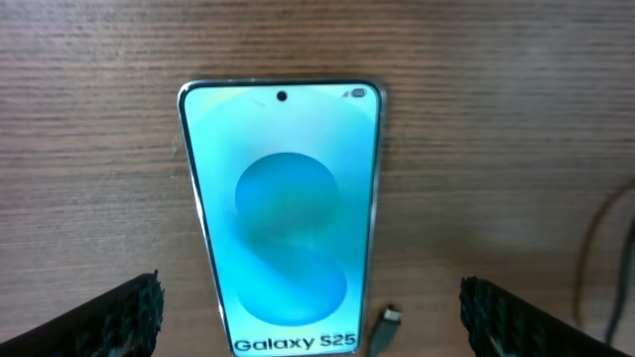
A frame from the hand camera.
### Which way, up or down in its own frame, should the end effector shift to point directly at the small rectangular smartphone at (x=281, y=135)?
up

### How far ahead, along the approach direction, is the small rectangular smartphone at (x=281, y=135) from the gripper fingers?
0.040 m

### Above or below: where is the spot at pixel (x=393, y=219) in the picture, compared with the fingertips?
above

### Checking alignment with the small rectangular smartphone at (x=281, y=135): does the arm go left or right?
left

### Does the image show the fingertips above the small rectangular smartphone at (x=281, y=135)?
no

